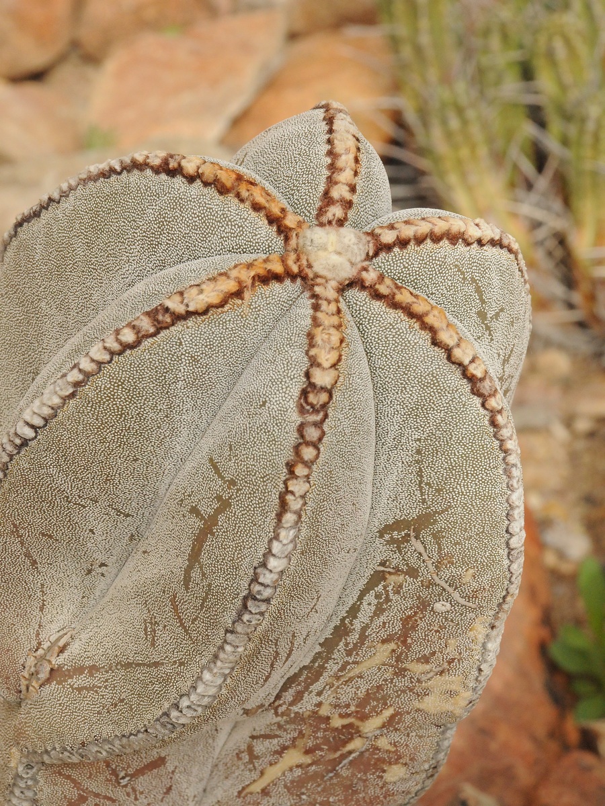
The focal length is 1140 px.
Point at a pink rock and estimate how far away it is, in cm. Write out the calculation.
Pixel: (185, 79)
Edges: (89, 121), (282, 35)
Size in pixels = sqrt((282 - 89)**2 + (121 - 35)**2) = 211 px
Actual size ~ 19.0 cm
Depth = focal length * actual size / size in pixels = 1140 * 19.0 / 211 = 102.7 cm
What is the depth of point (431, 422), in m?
0.448
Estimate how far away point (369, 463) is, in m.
0.449
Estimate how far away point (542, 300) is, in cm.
83.7
